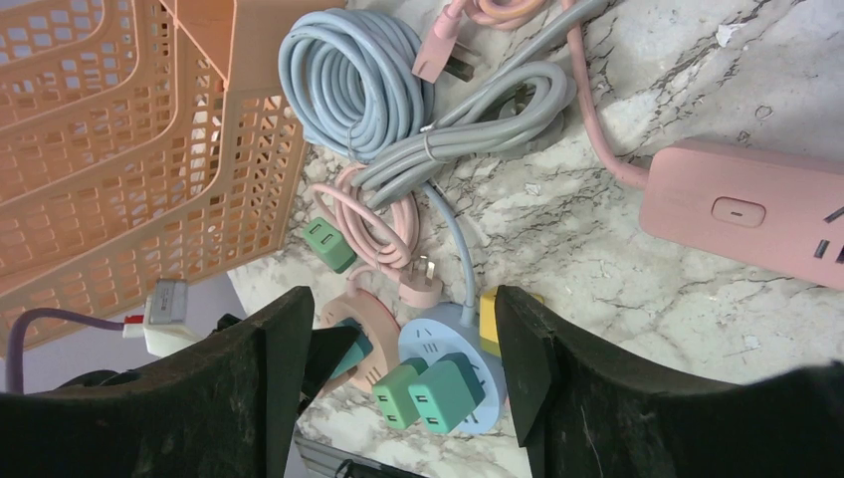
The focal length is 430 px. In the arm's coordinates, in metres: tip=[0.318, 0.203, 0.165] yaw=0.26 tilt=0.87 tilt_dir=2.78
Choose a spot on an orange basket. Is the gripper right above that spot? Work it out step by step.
Orange basket: pixel (150, 163)
Going straight down, the gripper lands at: (593, 196)
Gap right in the image ≈ -0.392 m
Gap up in the image ≈ -0.022 m (as if seen from straight overhead; perspective puts the point's pixel above the landing spot)
Image right, in the arm's axes = (cos(yaw), sin(yaw)) = (cos(0.26), sin(0.26)) = (0.966, 0.257)
Image up, in the arm's axes = (-sin(yaw), cos(yaw)) = (-0.257, 0.966)
Move = gap right × image right + gap up × image up = -0.392 × (0.966, 0.257) + (-0.022) × (-0.257, 0.966) = (-0.373, -0.122) m
New position = tip + move = (0.318, 0.203) + (-0.373, -0.122) = (-0.055, 0.081) m
Length of the move = √((-0.373)² + (-0.122)²) = 0.392 m
Lined up (within 0.02 m)? 0.392 ≥ 0.02, so no
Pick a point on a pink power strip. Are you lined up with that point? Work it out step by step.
Pink power strip: pixel (742, 203)
Going straight down, the gripper lands at: (593, 196)
Gap right in the image ≈ 0.073 m
Gap up in the image ≈ 0.020 m
Image right, in the arm's axes = (cos(yaw), sin(yaw)) = (cos(0.26), sin(0.26)) = (0.966, 0.257)
Image up, in the arm's axes = (-sin(yaw), cos(yaw)) = (-0.257, 0.966)
Move = gap right × image right + gap up × image up = 0.073 × (0.966, 0.257) + 0.020 × (-0.257, 0.966) = (0.065, 0.038) m
New position = tip + move = (0.318, 0.203) + (0.065, 0.038) = (0.383, 0.241) m
Length of the move = √(0.065² + 0.038²) = 0.075 m
Lined up (within 0.02 m)? 0.075 ≥ 0.02, so no
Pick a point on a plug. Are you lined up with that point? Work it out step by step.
Plug: pixel (323, 238)
Going straight down, the gripper lands at: (593, 196)
Gap right in the image ≈ -0.230 m
Gap up in the image ≈ -0.083 m
Image right, in the arm's axes = (cos(yaw), sin(yaw)) = (cos(0.26), sin(0.26)) = (0.966, 0.257)
Image up, in the arm's axes = (-sin(yaw), cos(yaw)) = (-0.257, 0.966)
Move = gap right × image right + gap up × image up = -0.230 × (0.966, 0.257) + (-0.083) × (-0.257, 0.966) = (-0.201, -0.139) m
New position = tip + move = (0.318, 0.203) + (-0.201, -0.139) = (0.117, 0.064) m
Length of the move = √((-0.201)² + (-0.139)²) = 0.244 m
Lined up (within 0.02 m)? 0.244 ≥ 0.02, so no
